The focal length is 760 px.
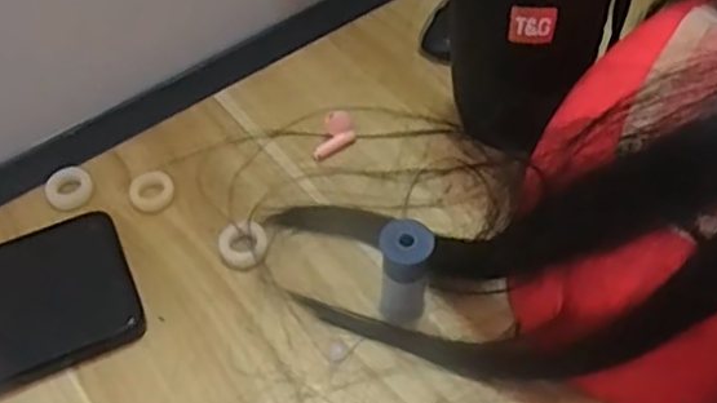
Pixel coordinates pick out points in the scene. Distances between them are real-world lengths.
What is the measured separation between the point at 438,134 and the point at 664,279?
0.173 meters

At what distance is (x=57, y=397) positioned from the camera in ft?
1.058

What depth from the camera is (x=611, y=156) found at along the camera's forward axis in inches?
10.49

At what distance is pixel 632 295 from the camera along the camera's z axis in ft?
0.897

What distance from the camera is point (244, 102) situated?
0.432 meters

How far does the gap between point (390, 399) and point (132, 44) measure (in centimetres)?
25.3

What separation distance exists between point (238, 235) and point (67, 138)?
0.120 metres

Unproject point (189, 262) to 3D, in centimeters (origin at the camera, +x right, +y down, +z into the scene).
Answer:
(-8.2, 3.0, 36.3)

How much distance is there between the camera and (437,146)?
41.0 centimetres

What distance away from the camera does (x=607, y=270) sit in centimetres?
27.9

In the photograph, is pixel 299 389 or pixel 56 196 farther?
pixel 56 196

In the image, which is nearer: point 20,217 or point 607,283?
point 607,283

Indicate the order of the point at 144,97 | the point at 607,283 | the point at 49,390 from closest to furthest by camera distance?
1. the point at 607,283
2. the point at 49,390
3. the point at 144,97

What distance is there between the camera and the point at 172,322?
34.5 centimetres

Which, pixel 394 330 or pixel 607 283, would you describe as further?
pixel 394 330

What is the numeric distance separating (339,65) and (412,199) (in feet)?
0.355

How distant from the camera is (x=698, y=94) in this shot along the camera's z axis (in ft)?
0.839

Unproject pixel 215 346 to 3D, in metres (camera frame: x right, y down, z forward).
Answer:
(-0.064, 0.065, 0.338)

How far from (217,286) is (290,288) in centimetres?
3.5

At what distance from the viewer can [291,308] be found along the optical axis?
34.9cm

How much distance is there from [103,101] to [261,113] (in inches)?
3.86

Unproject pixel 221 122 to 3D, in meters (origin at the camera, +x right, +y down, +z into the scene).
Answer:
(-0.078, -0.045, 0.424)

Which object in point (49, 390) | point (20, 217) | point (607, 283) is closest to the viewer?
point (607, 283)
